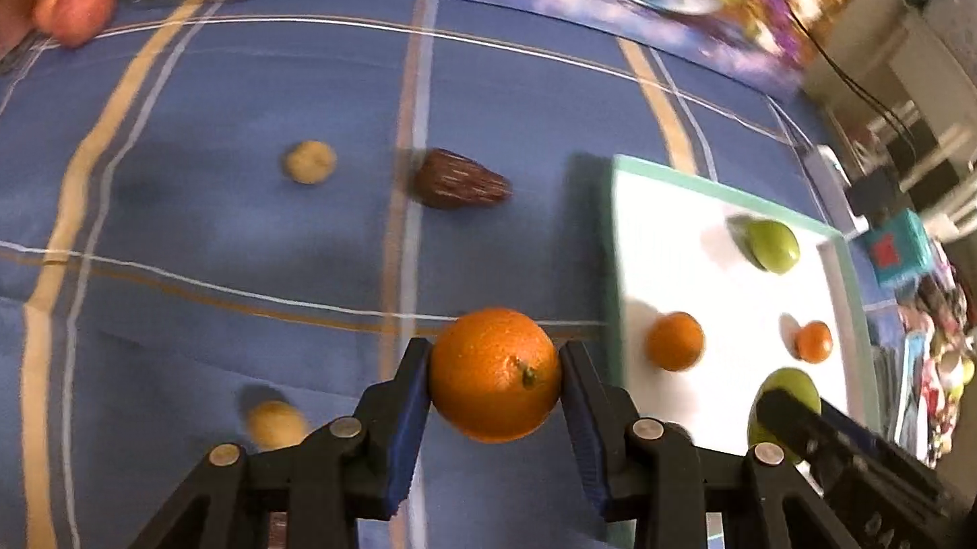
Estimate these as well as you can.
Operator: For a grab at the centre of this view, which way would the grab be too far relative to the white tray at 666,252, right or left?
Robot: left
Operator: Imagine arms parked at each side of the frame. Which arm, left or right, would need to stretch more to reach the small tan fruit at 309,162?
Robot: right
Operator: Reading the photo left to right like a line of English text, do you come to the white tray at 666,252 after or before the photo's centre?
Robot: after
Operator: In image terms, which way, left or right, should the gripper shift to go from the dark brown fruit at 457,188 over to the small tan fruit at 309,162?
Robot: left
